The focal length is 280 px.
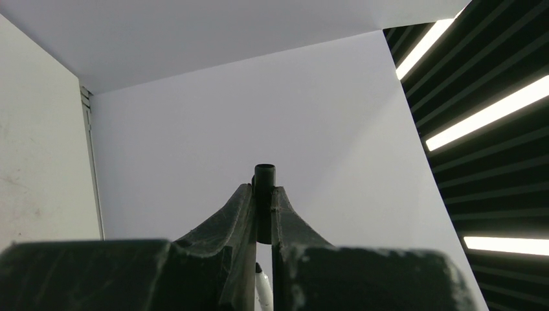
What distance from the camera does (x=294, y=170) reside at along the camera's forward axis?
2.629 feet

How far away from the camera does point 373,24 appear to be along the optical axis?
0.888 meters

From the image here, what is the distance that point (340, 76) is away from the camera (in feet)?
2.947

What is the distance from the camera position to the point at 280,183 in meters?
0.789

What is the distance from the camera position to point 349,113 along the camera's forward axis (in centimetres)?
86.4

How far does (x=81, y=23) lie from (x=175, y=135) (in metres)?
0.338

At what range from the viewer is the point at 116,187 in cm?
75.8

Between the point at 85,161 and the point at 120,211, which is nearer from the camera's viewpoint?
the point at 85,161

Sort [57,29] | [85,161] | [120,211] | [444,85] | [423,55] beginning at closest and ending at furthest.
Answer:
[57,29], [85,161], [120,211], [444,85], [423,55]

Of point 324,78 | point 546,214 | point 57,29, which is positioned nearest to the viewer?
point 57,29

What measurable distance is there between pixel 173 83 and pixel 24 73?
372 millimetres

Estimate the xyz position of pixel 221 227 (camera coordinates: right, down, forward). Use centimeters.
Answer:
(-1.6, 2.1, 8.8)

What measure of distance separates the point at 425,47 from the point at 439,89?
1.281 ft

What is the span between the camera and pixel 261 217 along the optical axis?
136mm

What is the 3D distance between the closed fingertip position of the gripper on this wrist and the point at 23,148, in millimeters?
551

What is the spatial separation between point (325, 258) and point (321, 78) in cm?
91.2

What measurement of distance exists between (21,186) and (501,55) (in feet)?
7.903

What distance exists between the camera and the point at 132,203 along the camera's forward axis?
748 millimetres

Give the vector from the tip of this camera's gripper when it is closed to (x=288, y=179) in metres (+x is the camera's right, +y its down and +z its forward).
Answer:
(0.049, 0.040, 0.643)

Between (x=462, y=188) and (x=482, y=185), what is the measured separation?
0.686 feet

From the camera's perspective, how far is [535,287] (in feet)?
6.695

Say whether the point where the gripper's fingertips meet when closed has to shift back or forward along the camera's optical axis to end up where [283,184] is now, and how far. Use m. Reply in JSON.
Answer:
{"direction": "forward", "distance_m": 0.639}

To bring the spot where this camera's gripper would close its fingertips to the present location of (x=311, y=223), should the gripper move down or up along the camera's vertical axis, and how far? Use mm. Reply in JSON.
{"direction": "down", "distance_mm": 159}

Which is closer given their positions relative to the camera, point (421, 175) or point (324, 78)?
point (421, 175)

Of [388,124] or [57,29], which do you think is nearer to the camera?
[57,29]

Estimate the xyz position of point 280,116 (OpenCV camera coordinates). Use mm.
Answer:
(23, -127, 847)

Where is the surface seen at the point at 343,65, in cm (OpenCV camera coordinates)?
(23.0, -30.4, 91.0)
